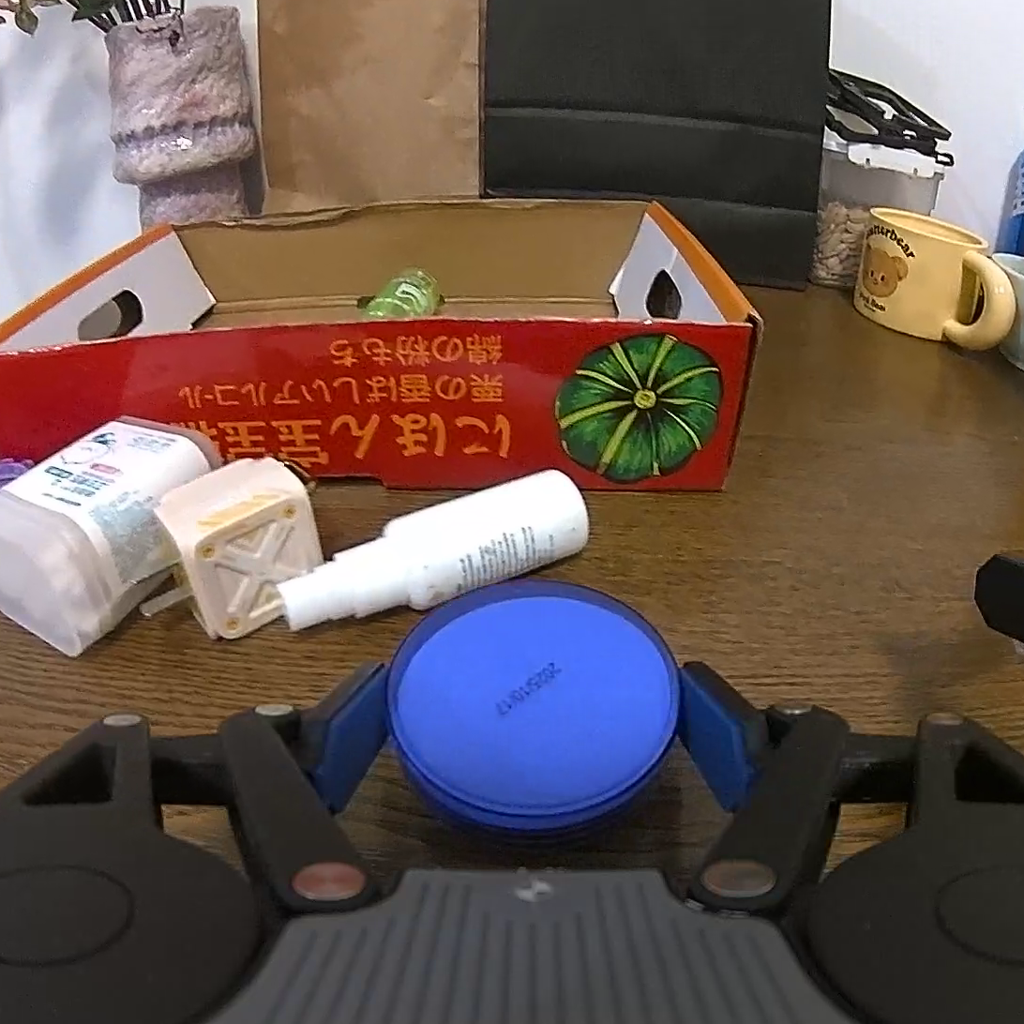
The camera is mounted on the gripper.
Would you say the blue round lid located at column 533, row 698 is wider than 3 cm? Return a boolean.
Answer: true
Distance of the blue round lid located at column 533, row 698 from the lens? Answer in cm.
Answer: ~14.2 cm
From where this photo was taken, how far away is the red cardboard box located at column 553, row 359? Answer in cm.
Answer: ~23.5 cm
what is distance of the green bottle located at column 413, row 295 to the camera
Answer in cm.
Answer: ~37.4 cm
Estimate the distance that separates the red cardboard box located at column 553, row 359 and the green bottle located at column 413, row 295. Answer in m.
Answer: ~0.171 m
